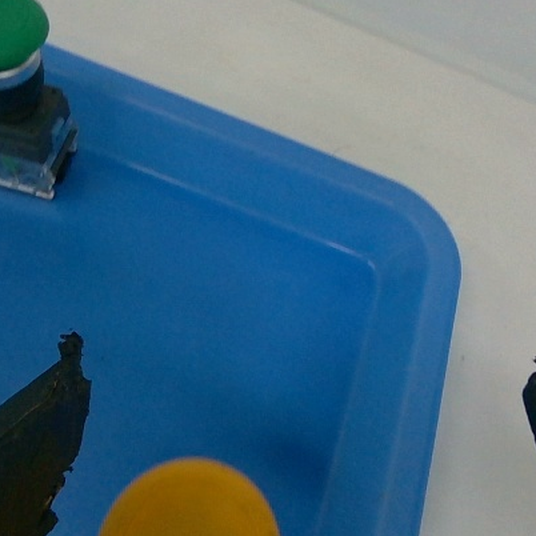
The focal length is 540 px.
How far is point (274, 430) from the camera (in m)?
0.195
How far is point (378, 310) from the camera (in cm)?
22.2
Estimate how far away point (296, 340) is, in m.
0.215
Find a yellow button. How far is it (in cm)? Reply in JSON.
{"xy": [187, 515], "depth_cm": 10.8}
